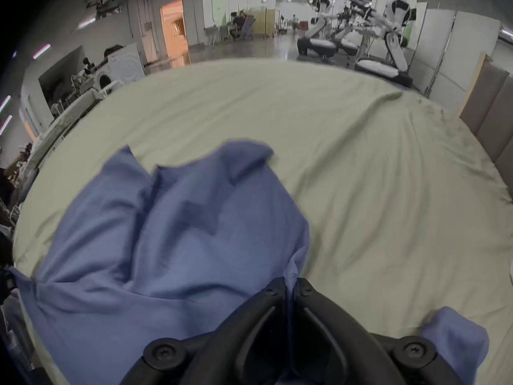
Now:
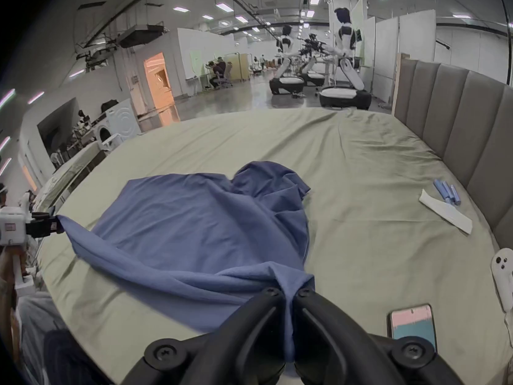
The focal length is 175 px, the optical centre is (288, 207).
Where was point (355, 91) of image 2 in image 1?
[396, 71]
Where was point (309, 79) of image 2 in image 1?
[341, 46]
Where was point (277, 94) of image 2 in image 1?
[304, 54]
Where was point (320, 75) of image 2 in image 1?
[354, 45]
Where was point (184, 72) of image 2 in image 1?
[203, 21]
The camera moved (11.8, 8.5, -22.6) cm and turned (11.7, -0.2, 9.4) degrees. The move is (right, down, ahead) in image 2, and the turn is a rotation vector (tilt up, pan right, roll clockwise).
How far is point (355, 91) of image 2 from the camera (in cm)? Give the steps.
Same point in image 1: (396, 71)
Lens distortion: too large to triangulate
Depth by eye ≈ 184.7 cm
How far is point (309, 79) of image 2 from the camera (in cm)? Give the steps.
Same point in image 1: (341, 46)
Lens distortion: too large to triangulate
Depth by eye ≈ 366.1 cm
